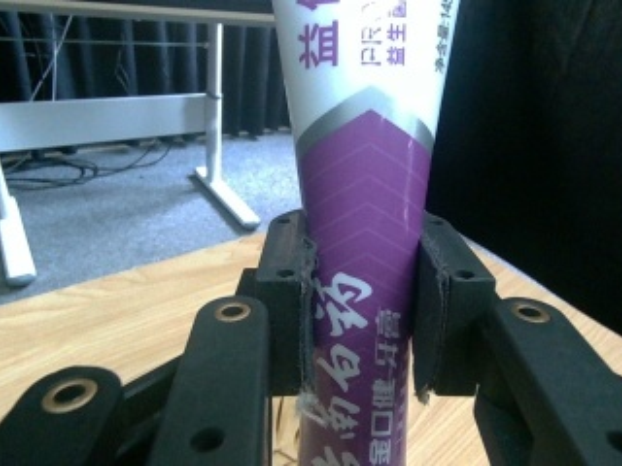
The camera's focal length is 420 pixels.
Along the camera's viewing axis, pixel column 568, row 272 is 46.9 inches out.
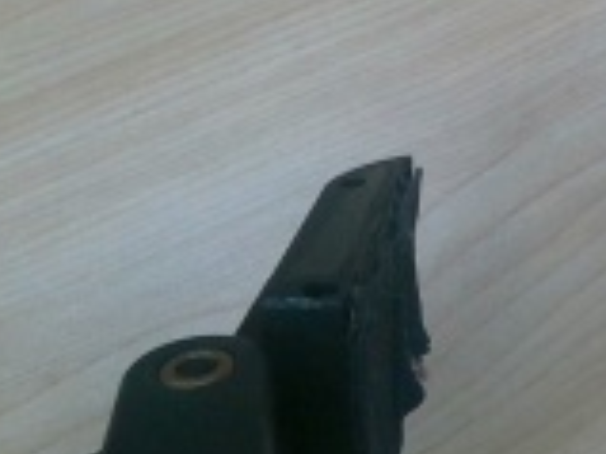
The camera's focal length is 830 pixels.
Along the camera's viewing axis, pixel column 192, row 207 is 8.7 inches out.
